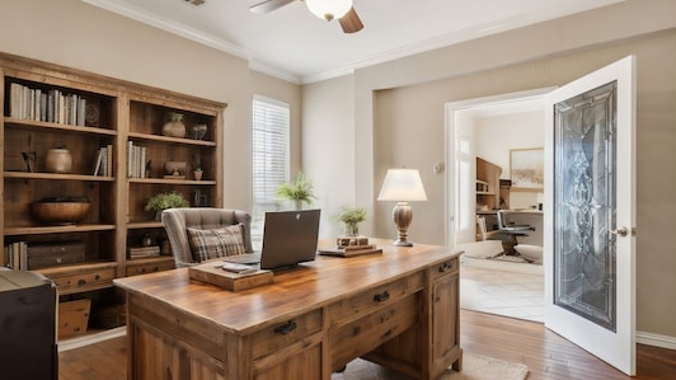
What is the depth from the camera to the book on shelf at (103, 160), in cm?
314.5
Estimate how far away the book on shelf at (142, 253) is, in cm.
334.4
